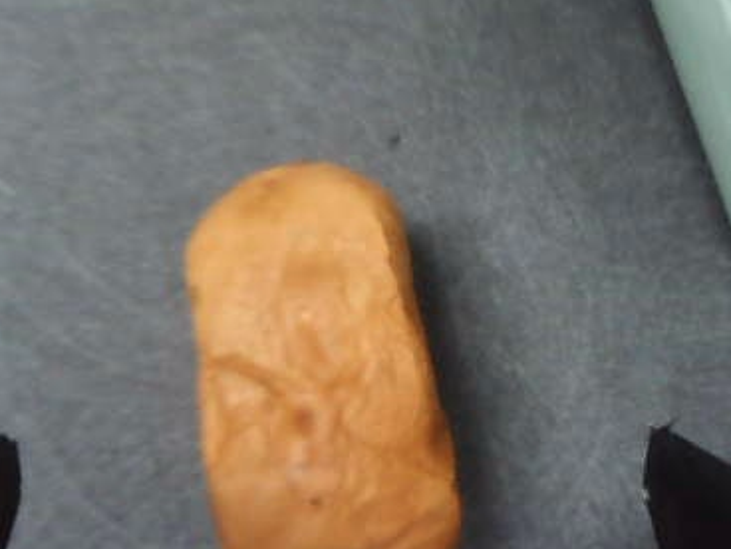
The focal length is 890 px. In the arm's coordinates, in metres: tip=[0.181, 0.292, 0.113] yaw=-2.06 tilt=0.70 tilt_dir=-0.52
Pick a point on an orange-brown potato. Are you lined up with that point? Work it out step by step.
Orange-brown potato: pixel (328, 458)
Going straight down, the gripper lands at: (330, 486)
Error right in the picture ≈ -0.001 m
Error up in the picture ≈ 0.005 m
Picture right, in the arm's axes = (cos(yaw), sin(yaw)) = (cos(-2.06), sin(-2.06)) = (-0.470, -0.883)
Picture up, in the arm's axes = (-sin(yaw), cos(yaw)) = (0.883, -0.470)
Move = error right × picture right + error up × picture up = -0.001 × (-0.470, -0.883) + 0.005 × (0.883, -0.470) = (0.005, -0.001) m
Target = tip + move = (0.181, 0.292) + (0.005, -0.001) = (0.186, 0.291) m
Distance to move = √(0.005² + (-0.001)²) = 0.005 m
Lined up (within 0.02 m)? 0.005 < 0.02, so yes
